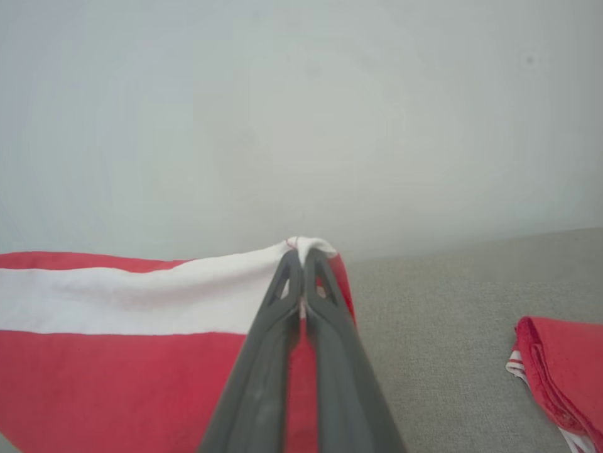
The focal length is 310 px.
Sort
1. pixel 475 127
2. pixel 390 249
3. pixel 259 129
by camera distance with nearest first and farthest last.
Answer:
pixel 475 127, pixel 259 129, pixel 390 249

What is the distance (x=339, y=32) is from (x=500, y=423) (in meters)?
0.50

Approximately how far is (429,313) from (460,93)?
32.8 cm

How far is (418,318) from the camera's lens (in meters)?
0.35

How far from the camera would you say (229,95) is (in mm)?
518

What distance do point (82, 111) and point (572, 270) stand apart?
810 mm

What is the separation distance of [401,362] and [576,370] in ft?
0.48

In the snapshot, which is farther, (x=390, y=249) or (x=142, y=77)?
(x=390, y=249)

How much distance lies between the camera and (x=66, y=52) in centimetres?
52.9

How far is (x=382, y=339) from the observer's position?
33.6 centimetres

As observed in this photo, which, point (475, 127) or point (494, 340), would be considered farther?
point (475, 127)

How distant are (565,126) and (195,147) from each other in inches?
23.83

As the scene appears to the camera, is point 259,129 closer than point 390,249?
Yes

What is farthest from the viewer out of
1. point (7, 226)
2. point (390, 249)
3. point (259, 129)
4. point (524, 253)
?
point (7, 226)

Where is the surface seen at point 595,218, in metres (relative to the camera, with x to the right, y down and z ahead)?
(0.520, -0.016, 0.504)

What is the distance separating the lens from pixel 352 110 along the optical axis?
0.49 metres

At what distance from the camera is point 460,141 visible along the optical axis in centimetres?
48.7

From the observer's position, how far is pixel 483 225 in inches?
21.63

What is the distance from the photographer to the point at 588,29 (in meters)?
0.38

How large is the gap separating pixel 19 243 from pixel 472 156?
3.498 ft

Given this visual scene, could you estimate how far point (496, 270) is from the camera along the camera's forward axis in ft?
1.24

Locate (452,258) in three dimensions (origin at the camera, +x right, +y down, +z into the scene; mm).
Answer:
(216, 46, 424)

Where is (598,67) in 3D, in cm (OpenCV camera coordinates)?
(41.0, -22.2, 40.0)
